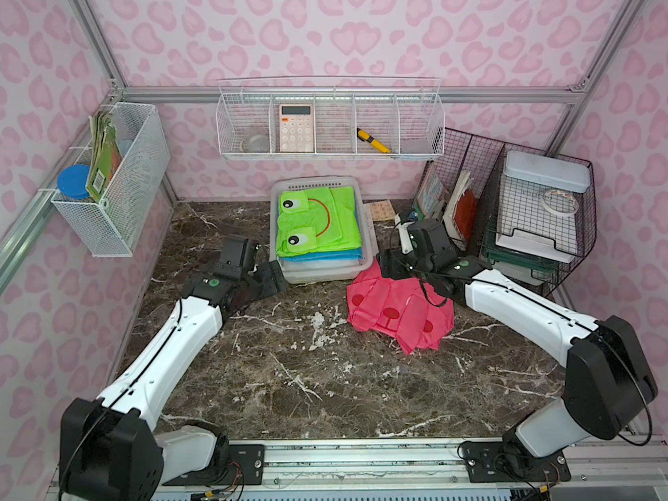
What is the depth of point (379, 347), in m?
0.911
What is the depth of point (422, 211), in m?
1.126
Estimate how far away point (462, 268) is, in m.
0.635
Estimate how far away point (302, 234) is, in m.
0.999
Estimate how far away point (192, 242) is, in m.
1.128
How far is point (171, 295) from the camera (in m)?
1.011
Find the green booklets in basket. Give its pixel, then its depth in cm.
(107, 153), 74.3 cm
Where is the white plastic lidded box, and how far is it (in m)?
(533, 218), 0.898 m
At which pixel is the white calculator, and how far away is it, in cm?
(296, 131), 95.9 cm
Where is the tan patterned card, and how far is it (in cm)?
(381, 211), 119.1 cm
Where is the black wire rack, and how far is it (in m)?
(531, 211), 0.914 m
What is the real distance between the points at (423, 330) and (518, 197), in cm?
41.9
